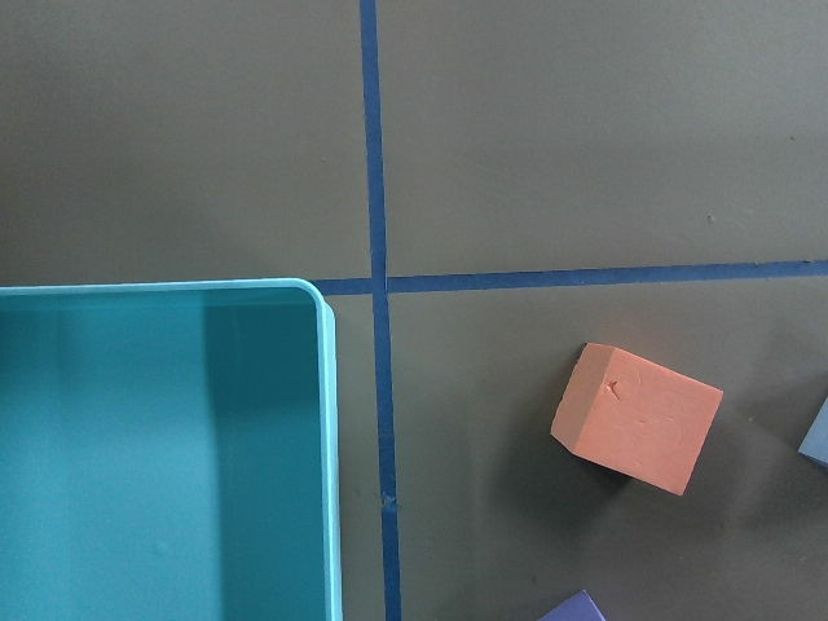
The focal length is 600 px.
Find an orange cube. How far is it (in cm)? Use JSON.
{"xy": [630, 414], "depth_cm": 31.7}
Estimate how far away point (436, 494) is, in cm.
37.5
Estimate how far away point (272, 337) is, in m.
0.370
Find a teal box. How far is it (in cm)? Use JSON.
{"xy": [168, 410], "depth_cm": 37.0}
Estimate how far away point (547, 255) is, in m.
0.372
